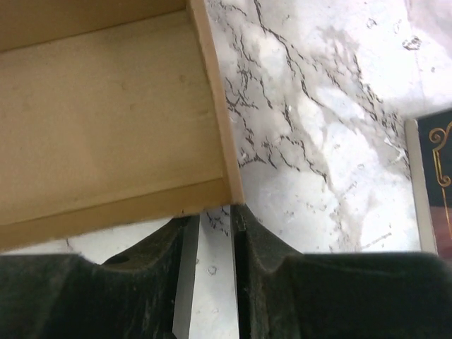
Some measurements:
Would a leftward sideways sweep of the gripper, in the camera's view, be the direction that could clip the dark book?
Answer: No
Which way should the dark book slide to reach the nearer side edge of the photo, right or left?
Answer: Right
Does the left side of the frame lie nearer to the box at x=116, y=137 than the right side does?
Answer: Yes
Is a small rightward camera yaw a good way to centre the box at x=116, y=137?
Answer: No
